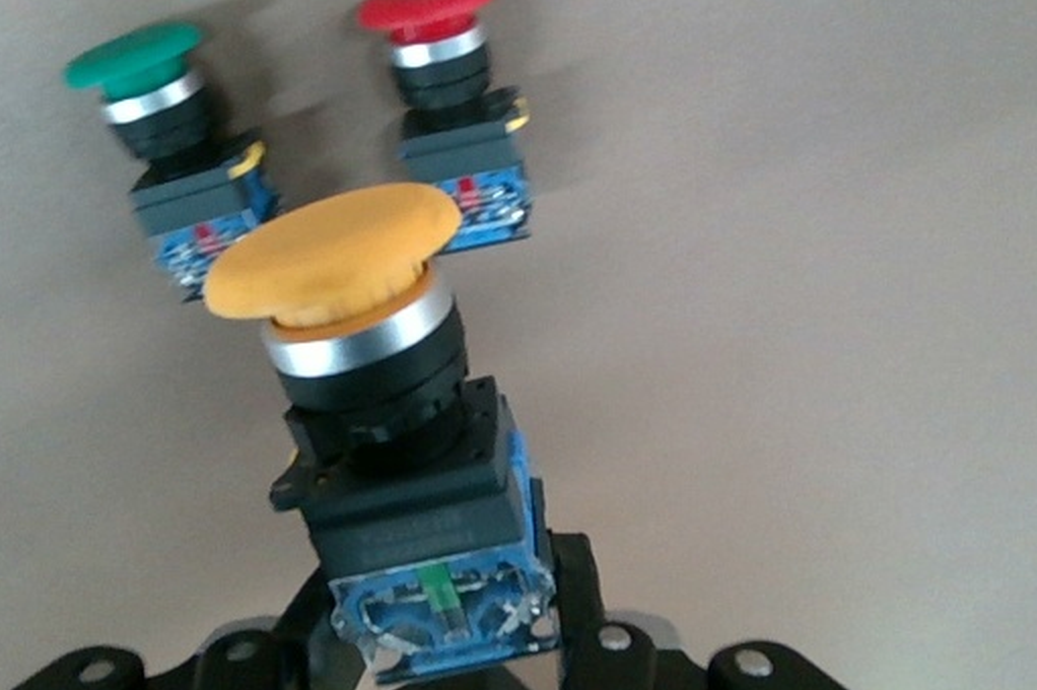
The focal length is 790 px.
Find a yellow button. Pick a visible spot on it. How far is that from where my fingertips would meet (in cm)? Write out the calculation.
Where the fingertips would meet: at (458, 575), depth ~ 16.4 cm
Yellow button: at (331, 260), depth ~ 11.2 cm
Ahead = object depth - fingertip depth = 11.2 - 16.4 = -5.2 cm
Right of the fingertips ~ -1.5 cm
Down from the fingertips ~ -6.4 cm
Straight-line distance = sqrt(ahead**2 + right**2 + down**2) = sqrt((-5.2)**2 + (-1.5)**2 + (-6.4)**2) = 8.4 cm
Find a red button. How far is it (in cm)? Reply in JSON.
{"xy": [421, 11], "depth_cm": 20.7}
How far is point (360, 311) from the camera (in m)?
0.113
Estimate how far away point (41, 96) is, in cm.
24.4
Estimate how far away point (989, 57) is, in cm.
25.5
